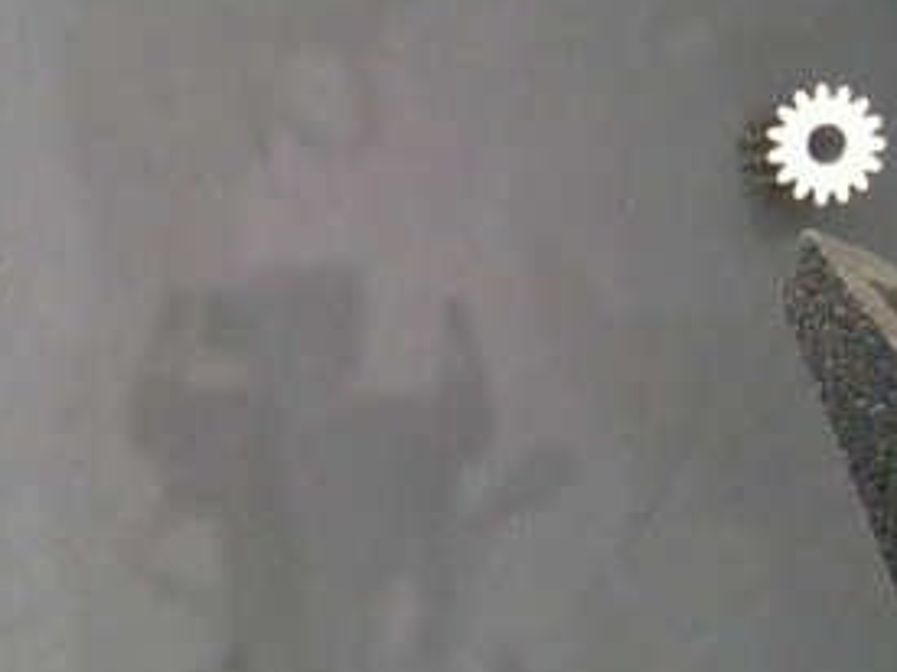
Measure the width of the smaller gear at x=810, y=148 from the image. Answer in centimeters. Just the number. 4.4
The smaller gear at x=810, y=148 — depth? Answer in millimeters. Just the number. 387
